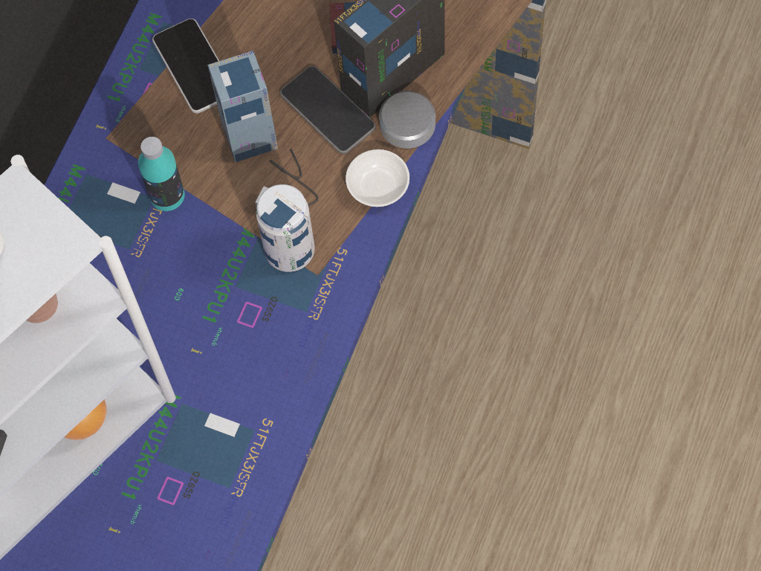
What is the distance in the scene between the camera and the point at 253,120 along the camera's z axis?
262.9 cm

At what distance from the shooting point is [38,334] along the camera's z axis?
7.315 ft

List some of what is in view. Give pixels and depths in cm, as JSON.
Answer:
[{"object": "jar", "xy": [285, 227], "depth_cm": 251.1}]

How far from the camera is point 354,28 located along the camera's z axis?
256.6 cm

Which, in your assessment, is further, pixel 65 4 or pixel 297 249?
pixel 65 4

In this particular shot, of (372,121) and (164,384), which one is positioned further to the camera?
(372,121)

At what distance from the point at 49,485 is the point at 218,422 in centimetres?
25.1

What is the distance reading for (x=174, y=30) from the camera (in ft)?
9.215

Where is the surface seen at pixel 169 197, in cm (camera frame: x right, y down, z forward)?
(-31.3, -13.0, 265.6)

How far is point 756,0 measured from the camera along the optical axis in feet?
12.738

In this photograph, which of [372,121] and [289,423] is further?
[372,121]

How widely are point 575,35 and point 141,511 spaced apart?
176.6 centimetres

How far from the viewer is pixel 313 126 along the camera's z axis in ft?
8.977

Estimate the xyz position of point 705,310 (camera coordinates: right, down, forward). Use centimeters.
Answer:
(65.3, 5.0, 360.4)

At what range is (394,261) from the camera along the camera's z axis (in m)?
3.668

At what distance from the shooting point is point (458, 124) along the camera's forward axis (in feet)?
12.401

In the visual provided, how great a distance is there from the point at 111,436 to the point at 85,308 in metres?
0.356

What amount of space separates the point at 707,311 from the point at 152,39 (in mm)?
1360
